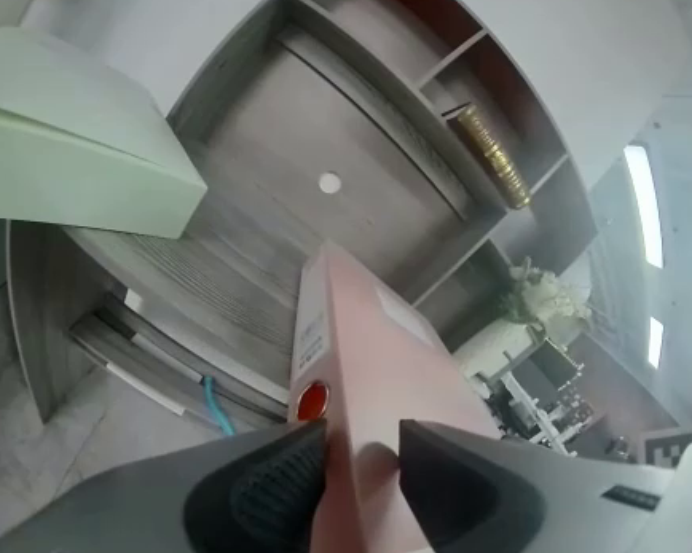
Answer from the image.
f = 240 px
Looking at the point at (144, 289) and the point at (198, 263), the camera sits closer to the point at (144, 289).
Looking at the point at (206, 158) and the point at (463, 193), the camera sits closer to the point at (206, 158).
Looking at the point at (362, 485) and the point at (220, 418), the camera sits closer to the point at (362, 485).
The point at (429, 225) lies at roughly 57.9 centimeters from the camera.
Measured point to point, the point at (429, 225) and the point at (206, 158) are 51.1 centimeters apart.
